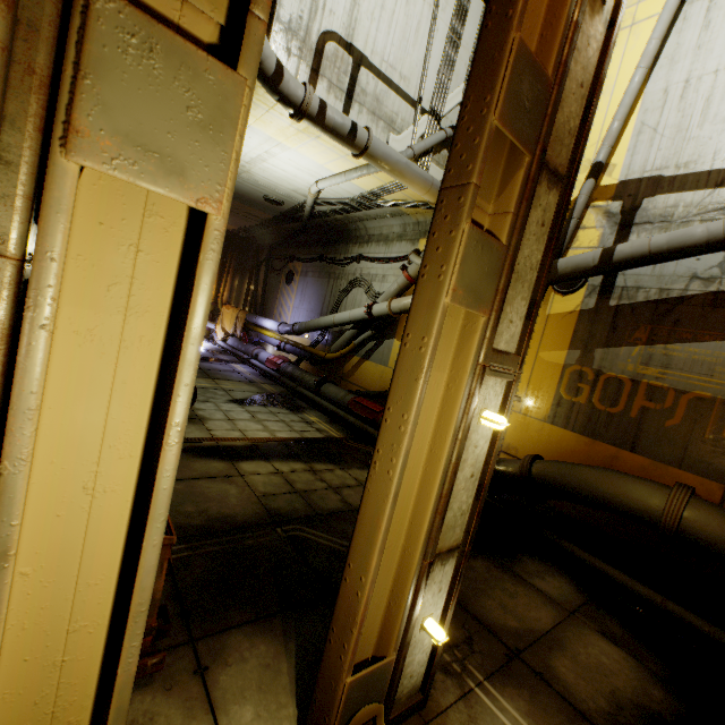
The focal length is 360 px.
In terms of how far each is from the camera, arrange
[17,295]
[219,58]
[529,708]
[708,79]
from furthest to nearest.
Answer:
[708,79] → [529,708] → [219,58] → [17,295]

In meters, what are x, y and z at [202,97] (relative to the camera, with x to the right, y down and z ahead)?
(-0.52, -0.87, 1.19)

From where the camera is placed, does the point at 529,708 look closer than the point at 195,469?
Yes

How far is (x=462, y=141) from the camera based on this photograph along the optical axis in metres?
2.15

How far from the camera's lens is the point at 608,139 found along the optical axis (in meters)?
7.63

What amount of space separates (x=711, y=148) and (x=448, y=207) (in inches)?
319

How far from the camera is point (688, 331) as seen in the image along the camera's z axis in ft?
21.8

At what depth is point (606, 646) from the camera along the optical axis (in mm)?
4434

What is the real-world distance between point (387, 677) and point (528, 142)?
12.4 ft

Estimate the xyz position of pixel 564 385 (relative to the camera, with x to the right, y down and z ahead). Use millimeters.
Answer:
(4550, 523, 8156)

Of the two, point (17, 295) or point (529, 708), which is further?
point (529, 708)

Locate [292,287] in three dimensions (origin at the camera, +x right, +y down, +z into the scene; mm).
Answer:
(-3658, -3955, 19031)

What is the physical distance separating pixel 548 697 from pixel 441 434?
3.21 m

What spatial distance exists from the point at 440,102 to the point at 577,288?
561 centimetres

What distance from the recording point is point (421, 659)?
305cm

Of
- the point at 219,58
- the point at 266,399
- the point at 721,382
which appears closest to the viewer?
the point at 219,58

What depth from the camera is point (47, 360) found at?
43.7 inches

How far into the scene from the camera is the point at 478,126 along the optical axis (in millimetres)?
2078

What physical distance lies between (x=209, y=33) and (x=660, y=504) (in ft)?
25.0

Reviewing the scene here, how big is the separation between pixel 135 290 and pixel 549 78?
2.65m

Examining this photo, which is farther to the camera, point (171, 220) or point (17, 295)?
point (171, 220)

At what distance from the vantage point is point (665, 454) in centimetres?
667

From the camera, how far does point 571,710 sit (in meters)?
3.45
